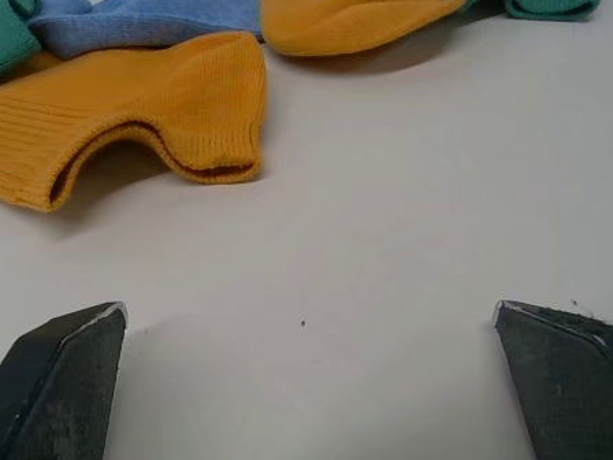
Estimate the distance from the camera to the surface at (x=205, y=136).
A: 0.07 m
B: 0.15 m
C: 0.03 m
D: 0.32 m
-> B
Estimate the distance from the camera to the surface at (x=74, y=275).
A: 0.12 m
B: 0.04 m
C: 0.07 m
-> A
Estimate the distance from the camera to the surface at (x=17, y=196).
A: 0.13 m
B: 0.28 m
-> A
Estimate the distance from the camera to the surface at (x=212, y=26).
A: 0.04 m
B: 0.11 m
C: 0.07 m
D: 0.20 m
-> D
